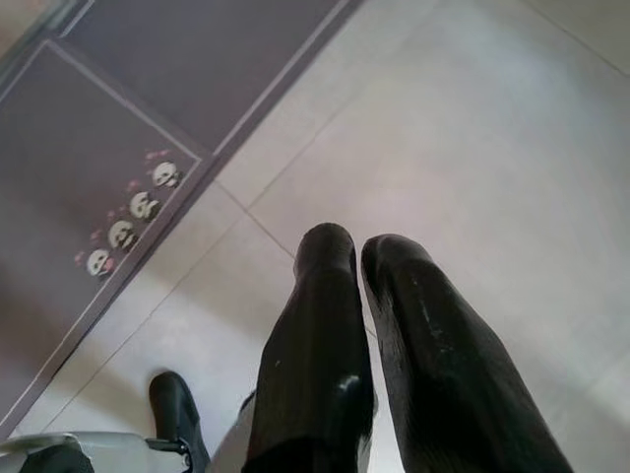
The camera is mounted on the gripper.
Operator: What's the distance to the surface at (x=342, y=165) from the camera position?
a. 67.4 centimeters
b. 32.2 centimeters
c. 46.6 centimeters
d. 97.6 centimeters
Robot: a.
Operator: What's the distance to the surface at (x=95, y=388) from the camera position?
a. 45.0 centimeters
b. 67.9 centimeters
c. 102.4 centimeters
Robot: b.
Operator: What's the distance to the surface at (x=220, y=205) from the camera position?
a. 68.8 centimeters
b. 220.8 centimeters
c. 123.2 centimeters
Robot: a.
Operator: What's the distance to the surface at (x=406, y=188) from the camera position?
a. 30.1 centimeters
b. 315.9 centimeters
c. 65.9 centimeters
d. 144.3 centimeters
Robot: c.
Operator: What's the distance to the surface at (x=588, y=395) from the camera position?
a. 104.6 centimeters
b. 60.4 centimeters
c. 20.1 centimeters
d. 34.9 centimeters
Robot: b.
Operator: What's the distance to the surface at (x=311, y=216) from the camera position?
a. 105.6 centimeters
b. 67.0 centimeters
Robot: b.
